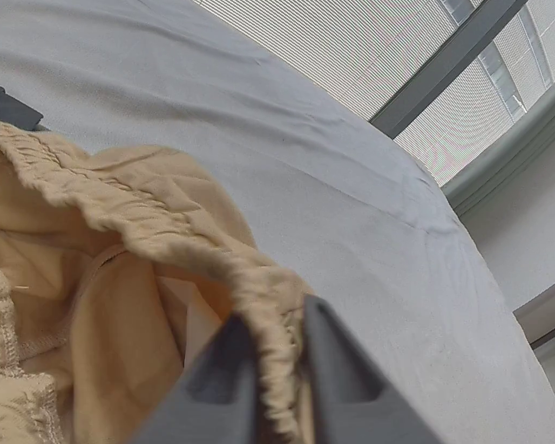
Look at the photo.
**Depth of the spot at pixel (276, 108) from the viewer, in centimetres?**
About 57 centimetres

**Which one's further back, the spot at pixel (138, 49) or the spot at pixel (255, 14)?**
The spot at pixel (255, 14)

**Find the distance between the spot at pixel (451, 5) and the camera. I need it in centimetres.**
About 92 centimetres

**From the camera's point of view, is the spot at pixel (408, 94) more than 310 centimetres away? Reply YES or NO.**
NO

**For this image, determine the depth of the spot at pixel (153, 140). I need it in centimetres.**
About 29 centimetres

